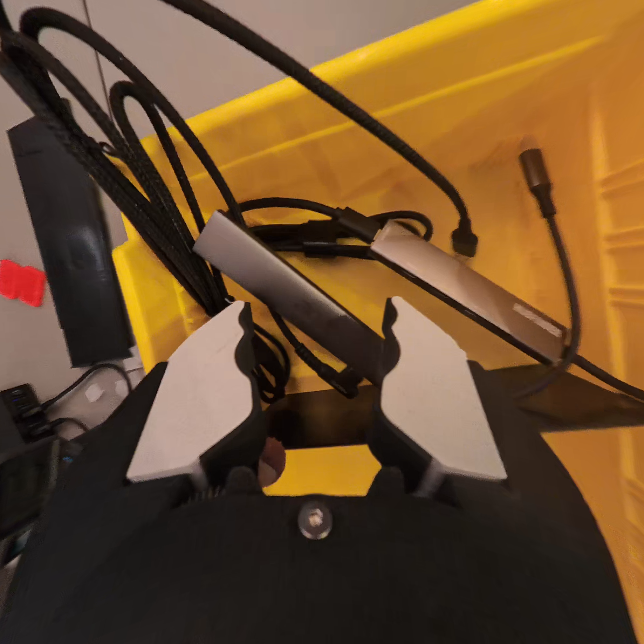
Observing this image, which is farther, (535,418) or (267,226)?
(267,226)

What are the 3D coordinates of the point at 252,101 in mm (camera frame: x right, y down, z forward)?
(-24, -76, 98)

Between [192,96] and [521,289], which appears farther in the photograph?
[192,96]

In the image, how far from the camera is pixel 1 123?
0.247 metres

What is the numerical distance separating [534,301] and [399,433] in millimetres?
161

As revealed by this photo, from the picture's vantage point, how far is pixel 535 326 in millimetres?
138

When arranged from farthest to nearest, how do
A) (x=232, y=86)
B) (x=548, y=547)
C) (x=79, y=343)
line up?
1. (x=79, y=343)
2. (x=232, y=86)
3. (x=548, y=547)

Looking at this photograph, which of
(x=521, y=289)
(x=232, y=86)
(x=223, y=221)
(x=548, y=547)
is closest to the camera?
(x=548, y=547)

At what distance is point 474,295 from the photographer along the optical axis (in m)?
0.139

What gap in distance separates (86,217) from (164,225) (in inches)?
7.69

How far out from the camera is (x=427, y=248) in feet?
0.465

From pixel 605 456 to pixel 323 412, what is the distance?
0.149 metres

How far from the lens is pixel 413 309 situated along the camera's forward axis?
0.378 feet

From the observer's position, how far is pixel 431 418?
0.233 feet

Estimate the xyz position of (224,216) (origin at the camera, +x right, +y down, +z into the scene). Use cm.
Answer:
(-4.3, -4.6, 12.2)

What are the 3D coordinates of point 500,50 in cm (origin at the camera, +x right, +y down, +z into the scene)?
(5.7, -8.8, 9.3)

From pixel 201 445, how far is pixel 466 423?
63mm

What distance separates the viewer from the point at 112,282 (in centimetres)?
24.9

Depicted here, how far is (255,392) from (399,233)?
0.350 feet

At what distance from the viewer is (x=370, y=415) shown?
6.32 inches

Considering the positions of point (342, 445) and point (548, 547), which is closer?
point (548, 547)

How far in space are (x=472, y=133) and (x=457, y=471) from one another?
5.98 inches

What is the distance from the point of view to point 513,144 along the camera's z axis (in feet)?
0.506
